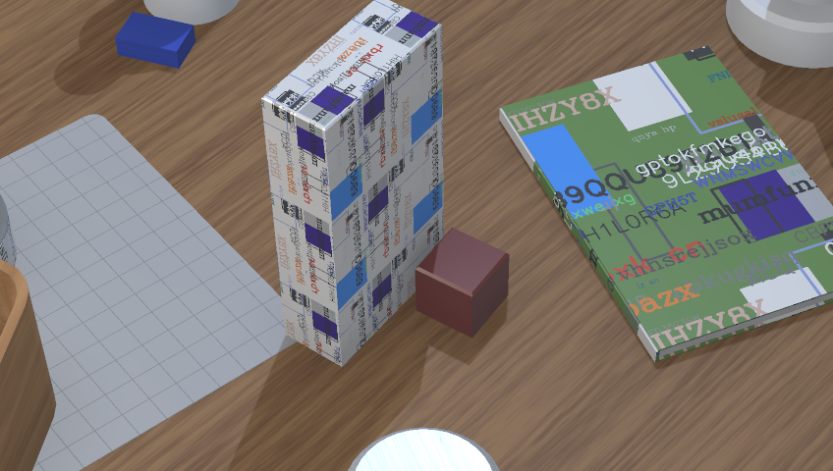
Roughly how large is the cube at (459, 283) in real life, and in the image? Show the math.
Real size ≈ 4.7 cm
Endpoints: (441, 322), (481, 241)
Size in the image = √((481 − 441)² + (322 − 241)²) = 90 px
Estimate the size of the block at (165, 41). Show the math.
Real size ≈ 4.3 cm
Endpoints: (119, 32), (191, 47)
Size in the image = √((191 − 119)² + (47 − 32)²) = 74 px
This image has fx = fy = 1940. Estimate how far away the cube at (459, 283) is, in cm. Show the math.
Distance from the camera = focal length × real size ÷ size in the image = 1940 × 4.7 ÷ 90 = 101.3 cm
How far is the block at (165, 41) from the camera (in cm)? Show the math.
Distance from the camera = focal length × real size ÷ size in the image = 1940 × 4.3 ÷ 74 = 112.7 cm
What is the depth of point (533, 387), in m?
0.974
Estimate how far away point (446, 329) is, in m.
1.000
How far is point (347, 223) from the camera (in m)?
0.918
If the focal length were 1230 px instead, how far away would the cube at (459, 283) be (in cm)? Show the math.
Distance from the camera = focal length × real size ÷ size in the image = 1230 × 4.7 ÷ 90 = 64.2 cm
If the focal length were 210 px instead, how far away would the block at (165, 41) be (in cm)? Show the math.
Distance from the camera = focal length × real size ÷ size in the image = 210 × 4.3 ÷ 74 = 12.2 cm
